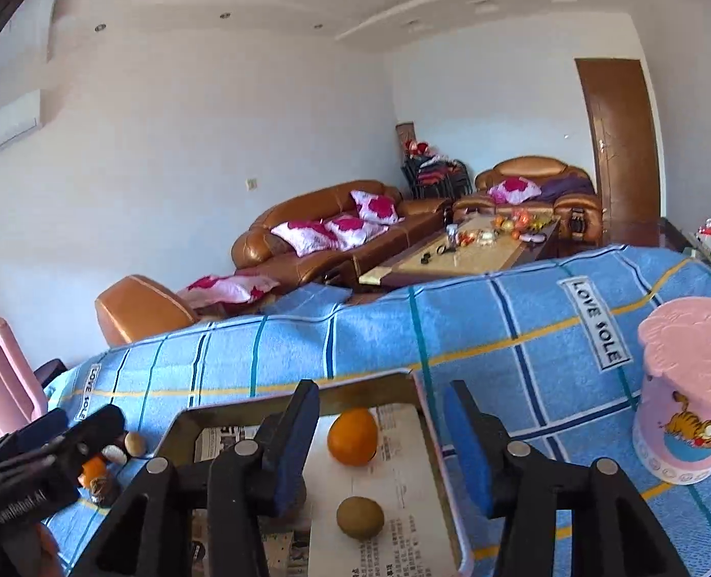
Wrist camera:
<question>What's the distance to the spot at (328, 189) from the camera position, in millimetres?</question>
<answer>Close to 2975 mm.</answer>
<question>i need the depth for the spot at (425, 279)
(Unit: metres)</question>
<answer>1.321 m.</answer>
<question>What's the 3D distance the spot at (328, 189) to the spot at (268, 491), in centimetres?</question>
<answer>Close to 309.9 cm.</answer>
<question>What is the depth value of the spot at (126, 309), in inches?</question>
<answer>About 38.2 in.</answer>
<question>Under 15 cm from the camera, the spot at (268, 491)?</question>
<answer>yes</answer>
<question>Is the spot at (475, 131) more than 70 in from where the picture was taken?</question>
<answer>yes</answer>
